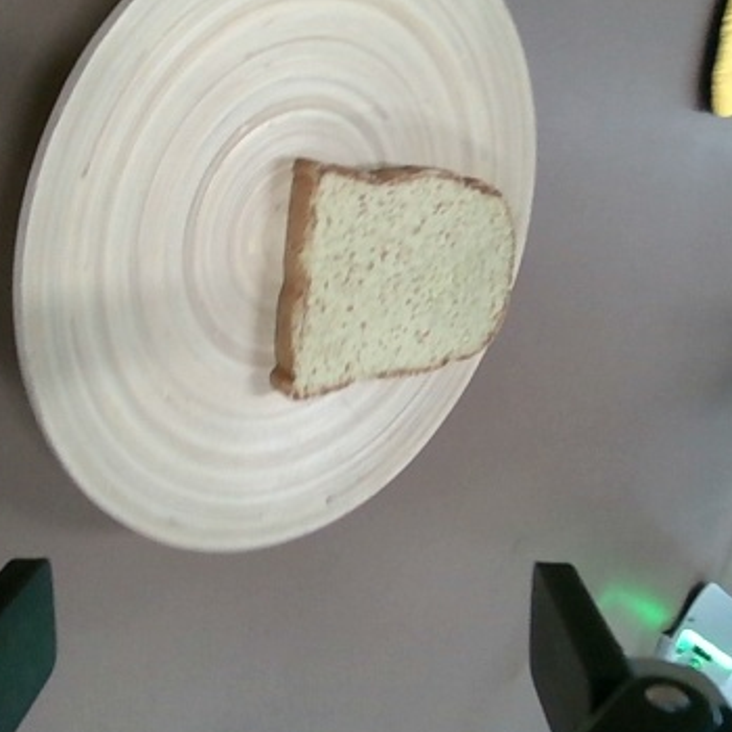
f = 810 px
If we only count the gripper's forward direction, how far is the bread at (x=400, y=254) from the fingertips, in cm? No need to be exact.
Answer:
26 cm
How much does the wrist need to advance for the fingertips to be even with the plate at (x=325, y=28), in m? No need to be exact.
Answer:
0.21 m
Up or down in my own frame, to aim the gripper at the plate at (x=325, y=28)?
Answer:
up
